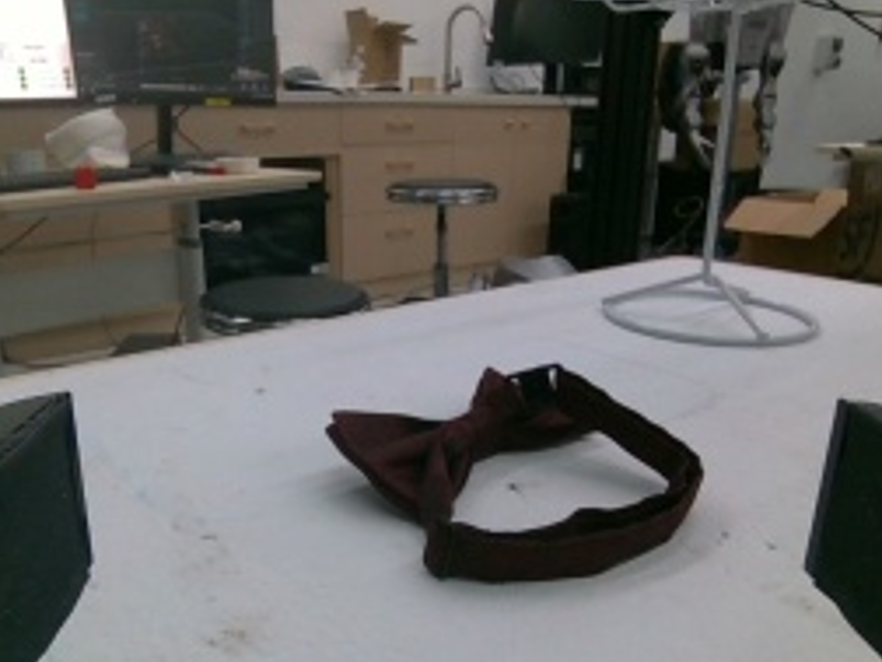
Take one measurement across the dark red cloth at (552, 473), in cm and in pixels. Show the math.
Physical size ~ 11.7 cm
Edges: (373, 486), (697, 463)
Size in pixels = sqrt((697 - 373)**2 + (486 - 463)**2) = 325 px
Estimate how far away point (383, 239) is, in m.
3.07
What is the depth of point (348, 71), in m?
3.13
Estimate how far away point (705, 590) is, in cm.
22.8
